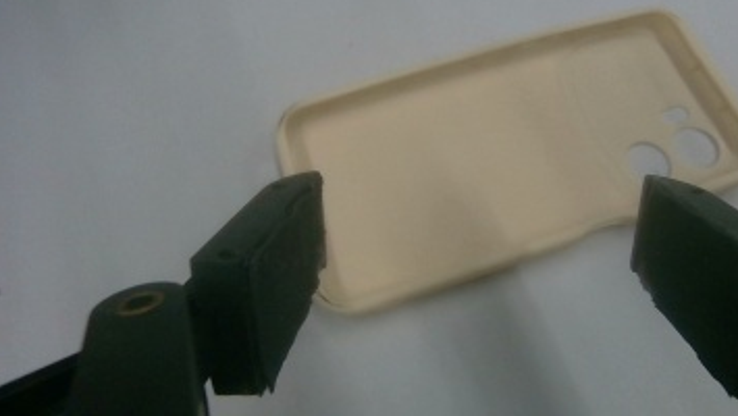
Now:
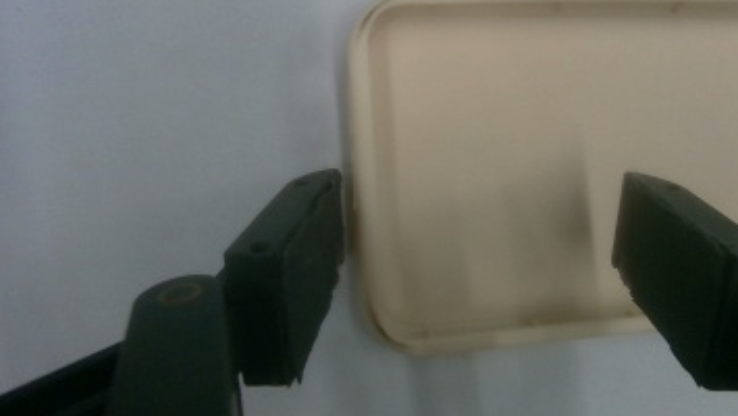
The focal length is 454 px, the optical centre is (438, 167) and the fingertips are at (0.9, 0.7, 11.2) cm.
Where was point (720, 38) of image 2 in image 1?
[512, 74]
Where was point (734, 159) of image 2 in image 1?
[555, 138]
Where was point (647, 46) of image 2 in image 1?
[466, 91]
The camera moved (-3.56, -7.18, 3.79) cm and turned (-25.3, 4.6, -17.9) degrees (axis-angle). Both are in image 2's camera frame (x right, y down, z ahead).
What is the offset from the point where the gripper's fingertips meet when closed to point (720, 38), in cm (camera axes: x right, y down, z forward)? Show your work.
In image 1: (512, 74)
Lens distortion: small
Corrected for the turn = (512, 74) rotated by (25.3, -4.6, 17.9) degrees = (551, -136)
Shift in y = -136 − 38 = -174 px
Pixels from centre = -136 − 167 = -303 px
Depth = (focal length × move down − pixels from centre × move ahead) ÷ shift = (454 × (-7.18) − (-303) × 3.79) ÷ (-174) = (-3259.72 − (-1148.37)) ÷ (-174) = -2111.35 ÷ (-174) = 12.1 cm
Right of the camera = (x − centre x) × depth ÷ focal length = (720 − 438) × 12.1 ÷ 454 = 7.5 cm
Down from the camera = (y − centre y) × depth ÷ focal length = (38 − 167) × 12.1 ÷ 454 = -3.4 cm
Offset = (right, down, depth) − fingertips = (7.5, -3.4, 12.1) − (0.9, 0.7, 11.2) = (6.6, -4.1, 0.9) cm
Between the fingers? no
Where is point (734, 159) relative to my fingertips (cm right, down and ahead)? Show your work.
In image 1: (555, 138)
Lens distortion: small
Corrected for the turn = (555, 138) rotated by (25.3, -4.6, 17.9) degrees = (565, -39)
Shift in y = -39 − 159 = -198 px
Pixels from centre = -39 − 167 = -206 px
Depth = (focal length × move down − pixels from centre × move ahead) ÷ shift = (454 × (-7.18) − (-206) × 3.79) ÷ (-198) = (-3259.72 − (-780.74)) ÷ (-198) = -2478.98 ÷ (-198) = 12.5 cm
Right of the camera ≈ 8.3 cm
Down from the camera ≈ -0.2 cm
Offset = (right, down, depth) − fingertips = (8.3, -0.2, 12.5) − (0.9, 0.7, 11.2) = (7.4, -0.9, 1.3) cm
Between the fingers? no
